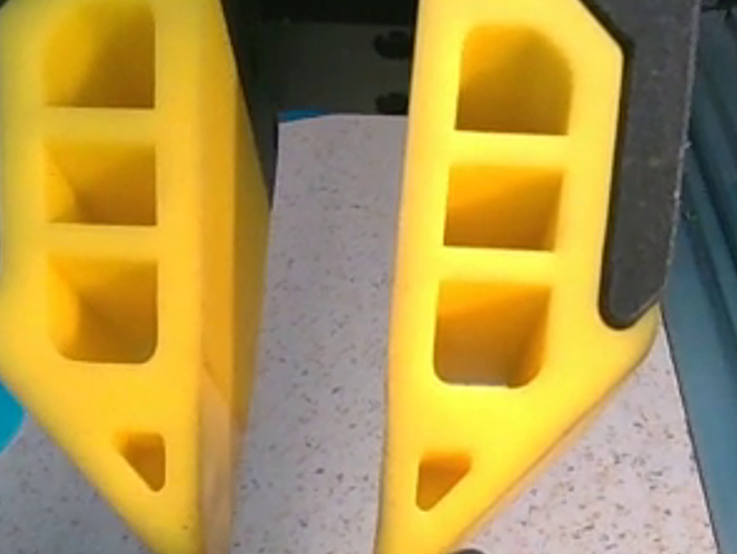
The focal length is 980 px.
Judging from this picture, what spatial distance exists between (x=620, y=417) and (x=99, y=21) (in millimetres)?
336

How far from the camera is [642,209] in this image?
89 millimetres

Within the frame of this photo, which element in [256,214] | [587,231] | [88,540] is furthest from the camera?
[88,540]

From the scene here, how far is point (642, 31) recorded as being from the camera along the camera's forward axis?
3.55 inches

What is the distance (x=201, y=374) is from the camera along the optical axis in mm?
92

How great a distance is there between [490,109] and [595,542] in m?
0.280

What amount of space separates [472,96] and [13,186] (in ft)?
0.146

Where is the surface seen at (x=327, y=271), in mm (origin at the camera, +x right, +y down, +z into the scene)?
(-22, -2, 530)

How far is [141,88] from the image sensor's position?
0.101 meters

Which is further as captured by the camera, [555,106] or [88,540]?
[88,540]

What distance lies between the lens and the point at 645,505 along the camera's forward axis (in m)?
0.355

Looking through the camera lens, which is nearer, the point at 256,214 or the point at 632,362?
the point at 632,362

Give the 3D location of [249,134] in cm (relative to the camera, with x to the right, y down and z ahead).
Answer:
(-1.5, -1.7, 12.2)

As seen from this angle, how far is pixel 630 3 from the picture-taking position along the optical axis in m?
0.090

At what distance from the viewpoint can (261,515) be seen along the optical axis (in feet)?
1.300

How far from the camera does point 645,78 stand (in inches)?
3.54

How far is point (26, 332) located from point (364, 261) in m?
0.441

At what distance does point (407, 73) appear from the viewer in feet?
0.473

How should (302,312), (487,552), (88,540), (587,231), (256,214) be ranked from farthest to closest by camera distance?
(302,312) → (88,540) → (487,552) → (256,214) → (587,231)

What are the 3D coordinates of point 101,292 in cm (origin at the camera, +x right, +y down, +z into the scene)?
(-2.6, 0.2, 9.6)

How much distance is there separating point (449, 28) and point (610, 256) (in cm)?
2.5

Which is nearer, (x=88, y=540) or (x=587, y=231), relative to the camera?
(x=587, y=231)

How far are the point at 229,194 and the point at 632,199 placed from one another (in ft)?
0.142
